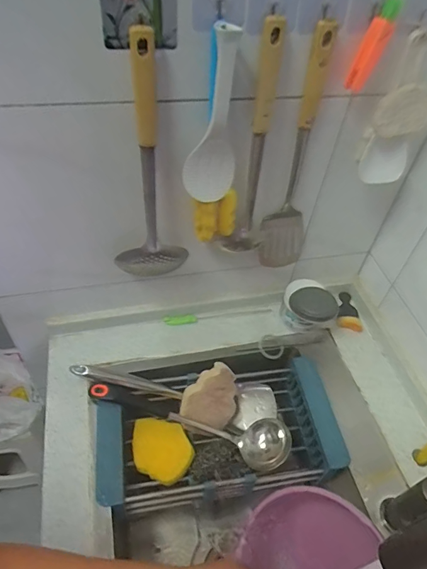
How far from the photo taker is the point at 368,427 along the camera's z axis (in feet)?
2.722

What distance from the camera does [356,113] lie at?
21.41 inches

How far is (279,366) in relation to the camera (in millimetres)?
750

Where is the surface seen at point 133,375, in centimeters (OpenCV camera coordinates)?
(-13.6, 15.4, 68.7)

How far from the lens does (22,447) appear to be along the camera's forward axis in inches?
43.32

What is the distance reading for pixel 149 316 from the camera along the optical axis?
2.451 feet

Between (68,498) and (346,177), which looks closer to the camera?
(68,498)

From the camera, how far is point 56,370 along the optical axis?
66.6 centimetres

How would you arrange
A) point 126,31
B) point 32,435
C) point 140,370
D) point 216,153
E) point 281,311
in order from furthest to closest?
point 32,435 → point 281,311 → point 140,370 → point 216,153 → point 126,31

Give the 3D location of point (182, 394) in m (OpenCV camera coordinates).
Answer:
(-0.052, 0.187, 0.690)

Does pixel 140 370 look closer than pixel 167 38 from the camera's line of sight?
No

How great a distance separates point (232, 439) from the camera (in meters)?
0.682

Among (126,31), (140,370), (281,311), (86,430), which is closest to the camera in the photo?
(126,31)

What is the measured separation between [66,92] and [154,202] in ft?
0.637

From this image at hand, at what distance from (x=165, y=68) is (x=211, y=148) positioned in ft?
0.326

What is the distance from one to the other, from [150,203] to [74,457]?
382 mm

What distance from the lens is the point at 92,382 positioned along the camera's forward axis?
2.164ft

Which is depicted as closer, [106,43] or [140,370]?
[106,43]

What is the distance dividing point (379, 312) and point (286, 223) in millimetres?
266

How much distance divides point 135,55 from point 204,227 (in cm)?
23.9

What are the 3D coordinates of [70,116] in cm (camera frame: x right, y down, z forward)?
(-16.3, -19.1, 46.0)

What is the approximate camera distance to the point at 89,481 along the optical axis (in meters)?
0.570

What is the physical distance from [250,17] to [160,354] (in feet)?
1.695
